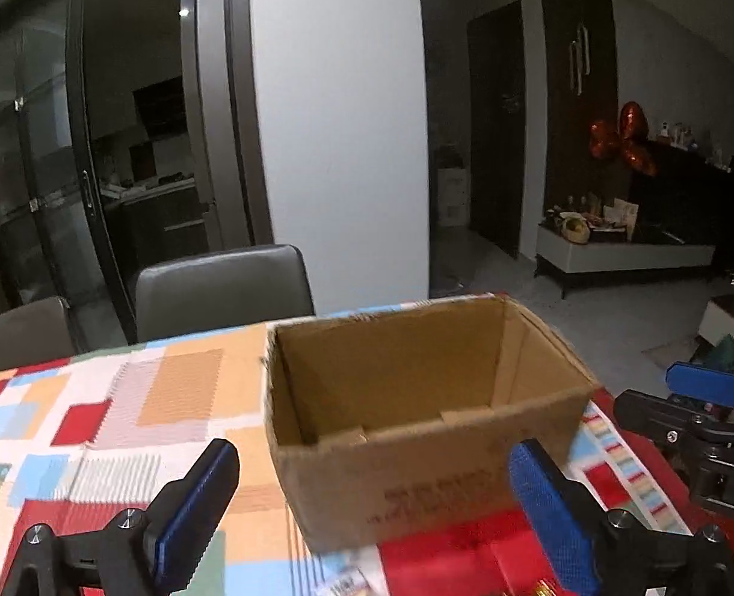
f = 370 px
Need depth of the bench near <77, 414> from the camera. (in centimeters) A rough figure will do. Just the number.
44
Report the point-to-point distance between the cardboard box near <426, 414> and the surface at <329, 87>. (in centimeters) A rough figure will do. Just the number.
117
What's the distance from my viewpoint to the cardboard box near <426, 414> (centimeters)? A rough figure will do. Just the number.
40
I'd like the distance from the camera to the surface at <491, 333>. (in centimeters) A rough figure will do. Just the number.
36
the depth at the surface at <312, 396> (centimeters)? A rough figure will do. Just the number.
36
